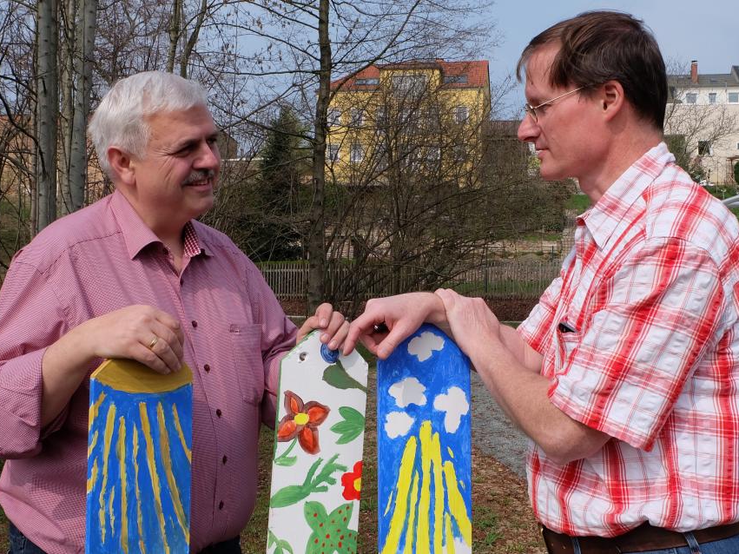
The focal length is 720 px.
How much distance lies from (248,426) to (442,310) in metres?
0.60

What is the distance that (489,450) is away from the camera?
658 cm

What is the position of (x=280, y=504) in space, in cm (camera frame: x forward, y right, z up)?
(163, -20, -52)

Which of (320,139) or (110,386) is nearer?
(110,386)

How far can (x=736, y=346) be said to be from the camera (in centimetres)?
132

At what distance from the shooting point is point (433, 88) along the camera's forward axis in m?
8.80

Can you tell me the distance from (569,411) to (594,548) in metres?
0.30

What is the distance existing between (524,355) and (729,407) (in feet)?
1.66

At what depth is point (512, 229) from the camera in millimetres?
9770

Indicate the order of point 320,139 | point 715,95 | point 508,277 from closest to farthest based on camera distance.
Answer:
point 320,139 < point 508,277 < point 715,95

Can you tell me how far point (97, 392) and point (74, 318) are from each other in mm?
244

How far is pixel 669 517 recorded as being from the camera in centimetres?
128

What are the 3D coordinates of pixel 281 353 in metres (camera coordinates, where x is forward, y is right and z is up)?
(1.95, -0.24, -0.21)

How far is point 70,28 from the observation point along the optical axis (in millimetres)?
4598

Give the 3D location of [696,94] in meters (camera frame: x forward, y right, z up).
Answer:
(47.32, 21.15, 11.85)

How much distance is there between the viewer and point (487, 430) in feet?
24.4

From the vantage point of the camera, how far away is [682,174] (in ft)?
4.59

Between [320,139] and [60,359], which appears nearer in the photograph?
[60,359]

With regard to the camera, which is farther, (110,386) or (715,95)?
(715,95)

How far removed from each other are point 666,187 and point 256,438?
45.8 inches

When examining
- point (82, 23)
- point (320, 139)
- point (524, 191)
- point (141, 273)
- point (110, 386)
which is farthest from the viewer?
point (524, 191)

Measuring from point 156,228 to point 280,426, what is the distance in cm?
60

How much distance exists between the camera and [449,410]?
1641mm
